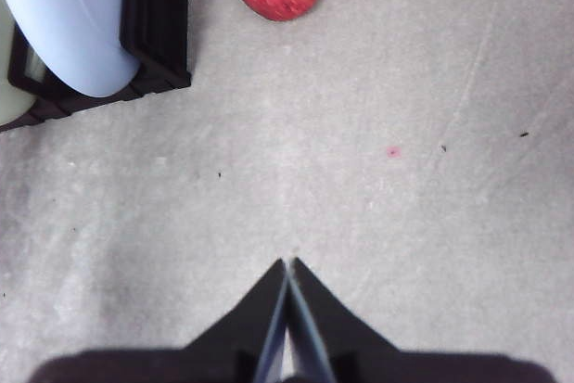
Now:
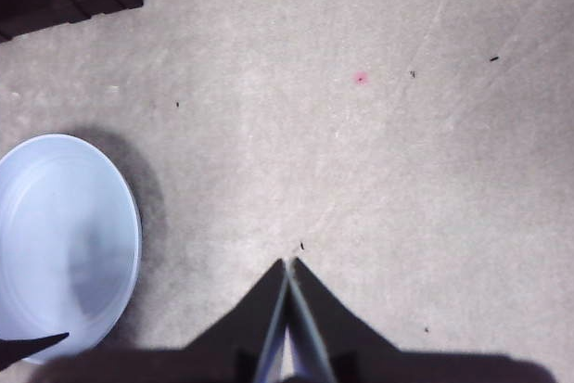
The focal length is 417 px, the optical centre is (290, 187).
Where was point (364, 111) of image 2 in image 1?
[398, 183]
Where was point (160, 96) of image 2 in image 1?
[204, 167]
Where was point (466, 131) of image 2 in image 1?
[500, 203]
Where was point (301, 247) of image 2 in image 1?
hidden
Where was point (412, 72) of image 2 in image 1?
[443, 147]
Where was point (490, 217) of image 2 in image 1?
[529, 291]
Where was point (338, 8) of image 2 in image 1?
[369, 88]
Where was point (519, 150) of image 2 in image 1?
[555, 224]
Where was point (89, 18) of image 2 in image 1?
[141, 96]
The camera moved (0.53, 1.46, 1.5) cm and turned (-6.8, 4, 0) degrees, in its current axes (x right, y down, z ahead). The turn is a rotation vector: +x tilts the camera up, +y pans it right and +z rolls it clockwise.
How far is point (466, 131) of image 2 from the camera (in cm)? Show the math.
Same point in image 1: (500, 203)
Lens distortion: small
Without the rotation = (500, 203) rotated by (6.8, -4, 0) degrees = (465, 154)
Parallax in y = 154 - 131 = 23 px
Pixels from centre = 154 - 187 = -33 px
Depth = (focal length * move down - pixels from centre * move ahead) / parallax = (417 * 1.46 - (-33) * 1.5) / 23 = (608.82 - (-49.5)) / 23 = 658.32 / 23 = 28.6 cm
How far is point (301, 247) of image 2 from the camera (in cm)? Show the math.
Same point in image 1: hidden, so can't triangulate
Estimated depth: about 32.2 cm
